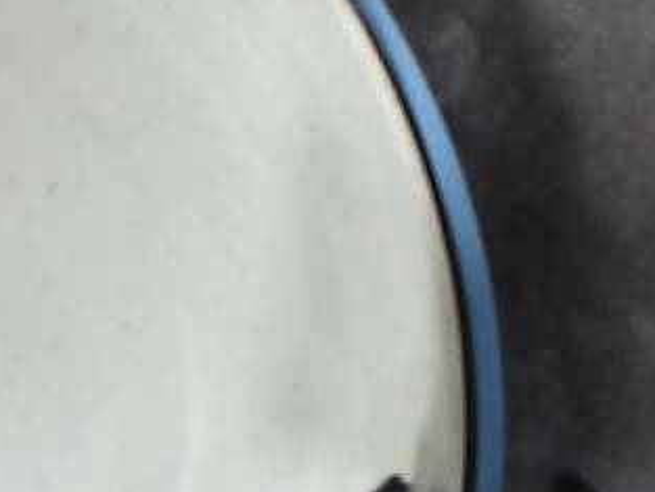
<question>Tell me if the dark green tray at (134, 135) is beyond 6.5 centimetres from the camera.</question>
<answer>not in the image</answer>
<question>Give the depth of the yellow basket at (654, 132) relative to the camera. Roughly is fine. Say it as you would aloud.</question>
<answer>no yellow basket visible</answer>
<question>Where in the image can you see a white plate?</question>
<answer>(61, 264)</answer>
